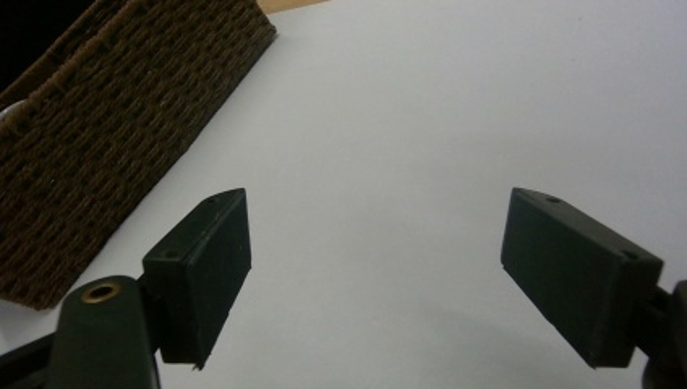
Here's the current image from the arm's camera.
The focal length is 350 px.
Q: Estimate how far from the lens pixel 541,98 is.
A: Around 20.1cm.
Q: Range to pixel 491,344?
A: 14.5cm, roughly.
Q: At what distance from the camera does pixel 243,111 appear?
A: Approximately 35.6cm.
Q: Checking: how far is pixel 540,132 from my camera right now?
A: It's 18.9cm away.
